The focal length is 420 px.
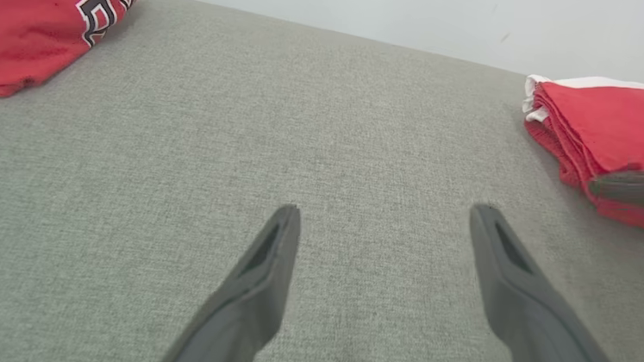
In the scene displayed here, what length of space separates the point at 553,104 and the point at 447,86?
0.105m

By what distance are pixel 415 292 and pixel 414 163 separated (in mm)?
99

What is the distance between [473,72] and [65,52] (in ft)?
1.176

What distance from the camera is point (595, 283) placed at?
22.2 centimetres

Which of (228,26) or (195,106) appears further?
(228,26)

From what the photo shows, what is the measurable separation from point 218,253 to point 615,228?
251 millimetres

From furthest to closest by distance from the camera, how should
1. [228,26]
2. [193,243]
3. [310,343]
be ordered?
[228,26]
[193,243]
[310,343]

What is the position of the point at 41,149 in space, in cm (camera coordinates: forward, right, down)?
(24.4, -15.0, -1.7)

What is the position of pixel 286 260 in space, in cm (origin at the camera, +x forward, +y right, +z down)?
(9.5, -0.8, 1.8)

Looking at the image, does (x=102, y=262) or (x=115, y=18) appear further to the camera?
(x=115, y=18)

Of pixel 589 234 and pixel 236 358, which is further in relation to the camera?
pixel 589 234

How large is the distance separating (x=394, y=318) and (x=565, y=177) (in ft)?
0.586

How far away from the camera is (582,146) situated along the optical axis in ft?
0.869

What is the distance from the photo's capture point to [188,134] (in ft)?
0.876

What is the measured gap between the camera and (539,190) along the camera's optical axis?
0.273 meters

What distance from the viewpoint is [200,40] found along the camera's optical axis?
371 millimetres

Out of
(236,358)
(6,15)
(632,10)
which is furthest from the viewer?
(632,10)

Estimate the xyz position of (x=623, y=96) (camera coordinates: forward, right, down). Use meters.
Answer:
(0.316, 0.248, -0.072)

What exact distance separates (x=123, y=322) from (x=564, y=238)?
24.3 cm

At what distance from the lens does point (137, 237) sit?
21.0 centimetres

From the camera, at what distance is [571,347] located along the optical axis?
0.201 ft

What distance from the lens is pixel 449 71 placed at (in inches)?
16.63

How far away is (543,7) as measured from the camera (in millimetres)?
589
